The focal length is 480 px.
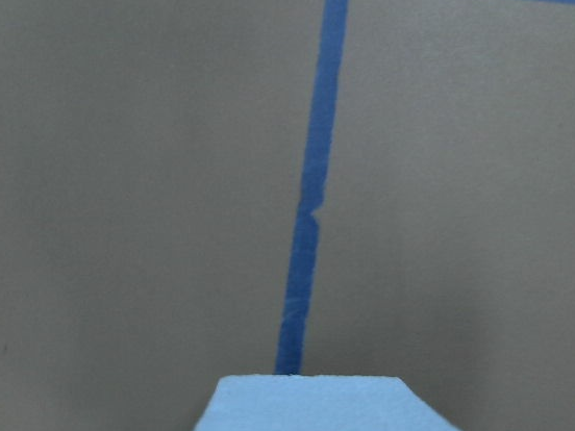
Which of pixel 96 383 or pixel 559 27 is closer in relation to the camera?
pixel 96 383

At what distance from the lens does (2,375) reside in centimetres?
17.8

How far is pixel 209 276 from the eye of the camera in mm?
183

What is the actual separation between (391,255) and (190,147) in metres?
0.09

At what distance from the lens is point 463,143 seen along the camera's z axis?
0.19m

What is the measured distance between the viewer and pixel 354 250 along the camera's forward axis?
7.32 inches

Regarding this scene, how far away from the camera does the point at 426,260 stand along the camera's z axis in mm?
186

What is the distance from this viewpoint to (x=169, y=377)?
0.586 feet

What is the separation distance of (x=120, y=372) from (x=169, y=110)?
102mm

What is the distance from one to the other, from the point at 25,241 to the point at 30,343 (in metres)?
0.04

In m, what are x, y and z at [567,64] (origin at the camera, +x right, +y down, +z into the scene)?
(0.113, -0.061, 0.196)

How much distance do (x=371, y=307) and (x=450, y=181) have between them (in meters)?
0.06

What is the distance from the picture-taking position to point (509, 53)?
196 mm

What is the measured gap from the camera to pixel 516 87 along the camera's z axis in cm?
19.5

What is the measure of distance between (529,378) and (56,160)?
0.653 feet

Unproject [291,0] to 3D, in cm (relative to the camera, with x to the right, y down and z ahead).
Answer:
(0.1, -8.9, 19.7)

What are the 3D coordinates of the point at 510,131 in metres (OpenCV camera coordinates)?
(0.088, -0.033, 0.192)

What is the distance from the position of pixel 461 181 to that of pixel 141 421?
15.2 centimetres

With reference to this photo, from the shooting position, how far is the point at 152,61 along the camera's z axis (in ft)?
0.63
